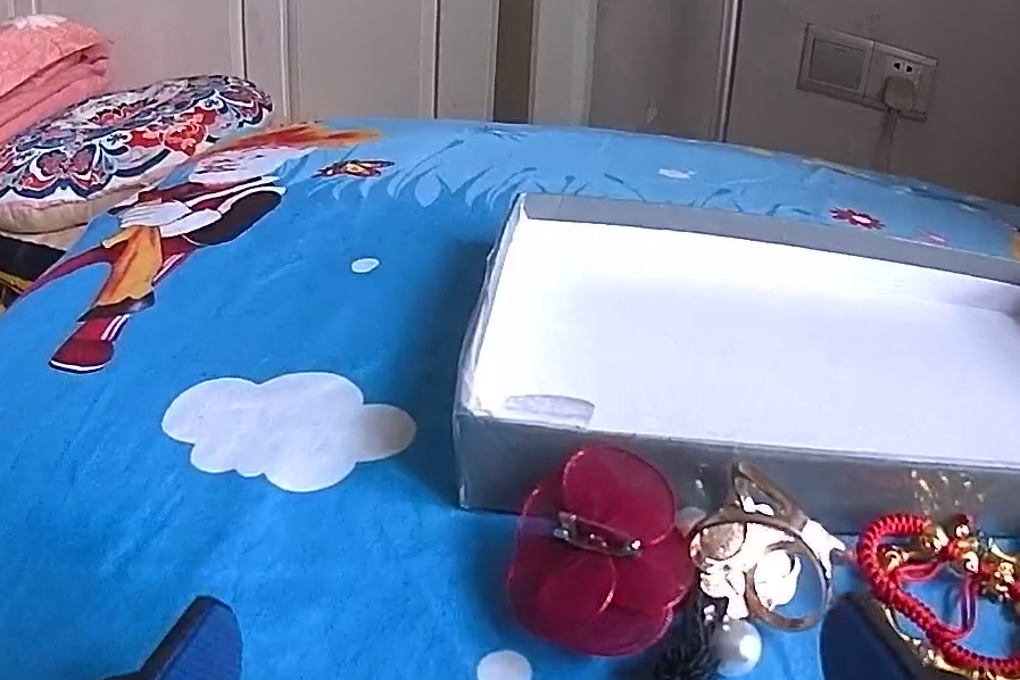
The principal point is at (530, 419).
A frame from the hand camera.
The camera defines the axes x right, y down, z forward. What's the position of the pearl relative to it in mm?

(47, 55, 150)

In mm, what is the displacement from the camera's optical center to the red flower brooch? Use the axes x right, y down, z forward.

(15, 33, 153)

